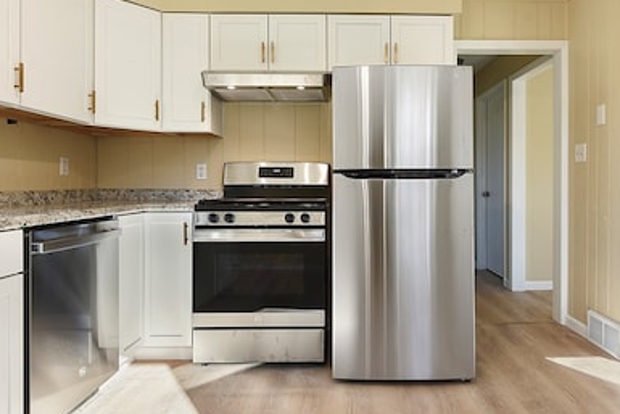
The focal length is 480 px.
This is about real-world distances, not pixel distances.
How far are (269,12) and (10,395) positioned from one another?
2371 mm

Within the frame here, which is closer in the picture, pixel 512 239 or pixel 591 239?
pixel 591 239

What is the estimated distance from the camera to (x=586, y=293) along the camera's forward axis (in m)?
3.05

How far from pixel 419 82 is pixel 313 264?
1.15m

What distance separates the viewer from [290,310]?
8.99ft

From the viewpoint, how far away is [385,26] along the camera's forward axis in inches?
116

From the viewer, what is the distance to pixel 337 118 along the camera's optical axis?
2446 mm

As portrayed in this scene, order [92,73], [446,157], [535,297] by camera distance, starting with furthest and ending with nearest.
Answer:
[535,297] → [92,73] → [446,157]

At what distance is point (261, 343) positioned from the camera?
276 cm

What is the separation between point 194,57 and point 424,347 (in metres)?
2.21

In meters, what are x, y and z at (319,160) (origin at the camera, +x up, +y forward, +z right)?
(0.34, 3.38, 0.08)

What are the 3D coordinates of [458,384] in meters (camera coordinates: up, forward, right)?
(-0.91, 2.45, 0.78)

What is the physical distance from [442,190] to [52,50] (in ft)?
6.73

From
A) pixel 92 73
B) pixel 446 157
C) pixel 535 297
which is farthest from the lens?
pixel 535 297

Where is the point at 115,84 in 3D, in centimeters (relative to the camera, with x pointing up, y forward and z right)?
(72, 288, -112)

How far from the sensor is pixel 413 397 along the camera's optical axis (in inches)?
92.1

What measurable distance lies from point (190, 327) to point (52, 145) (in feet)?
4.46

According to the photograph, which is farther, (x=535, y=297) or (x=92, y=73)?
(x=535, y=297)

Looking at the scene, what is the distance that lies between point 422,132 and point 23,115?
1972 mm

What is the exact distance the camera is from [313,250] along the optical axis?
2719 mm

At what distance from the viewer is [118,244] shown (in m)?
2.56

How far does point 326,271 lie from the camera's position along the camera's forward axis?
107 inches

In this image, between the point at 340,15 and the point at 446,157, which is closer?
the point at 446,157
